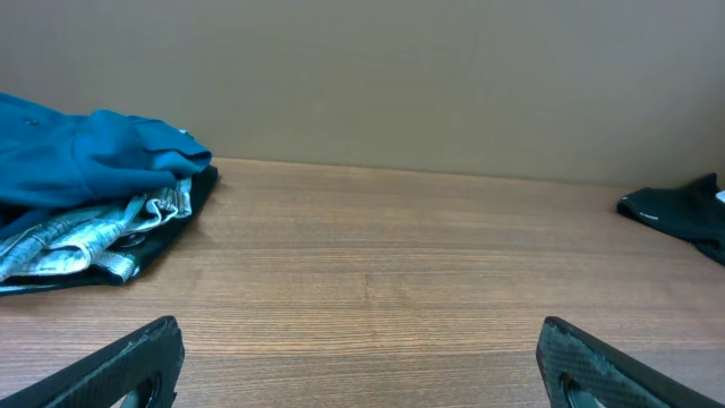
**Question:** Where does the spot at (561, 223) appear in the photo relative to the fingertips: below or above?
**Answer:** above

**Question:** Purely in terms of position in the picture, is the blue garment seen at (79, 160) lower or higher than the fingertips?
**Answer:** higher

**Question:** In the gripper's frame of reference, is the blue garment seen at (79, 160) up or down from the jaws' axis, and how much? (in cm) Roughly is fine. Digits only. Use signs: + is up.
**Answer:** -4

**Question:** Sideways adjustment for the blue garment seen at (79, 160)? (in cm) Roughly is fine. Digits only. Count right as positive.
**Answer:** -25

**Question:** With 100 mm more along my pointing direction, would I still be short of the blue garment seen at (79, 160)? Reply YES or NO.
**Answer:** YES

